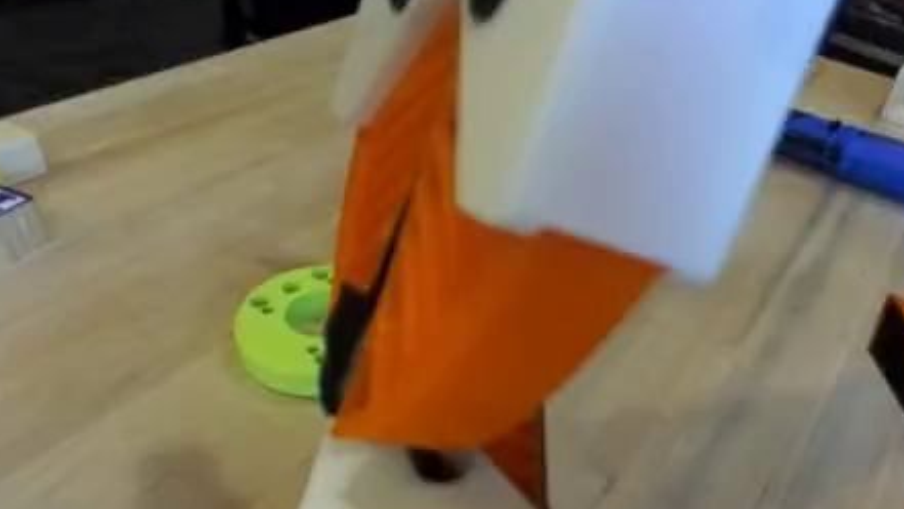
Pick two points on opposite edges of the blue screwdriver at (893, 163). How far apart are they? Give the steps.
Physical size ≈ 4.4 cm
Endpoints: (882, 193), (902, 141)
Size in the image = √((902 - 882)² + (193 - 141)²) = 56 px
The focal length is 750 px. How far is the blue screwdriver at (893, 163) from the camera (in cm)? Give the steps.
Distance from the camera = focal length × physical size / size in the image = 750 × 4.4 / 56 = 58.9 cm
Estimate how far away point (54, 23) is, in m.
2.521
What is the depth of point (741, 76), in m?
0.091
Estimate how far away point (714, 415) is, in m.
0.397
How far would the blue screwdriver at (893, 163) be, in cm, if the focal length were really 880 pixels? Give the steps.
Distance from the camera = focal length × physical size / size in the image = 880 × 4.4 / 56 = 69.1 cm
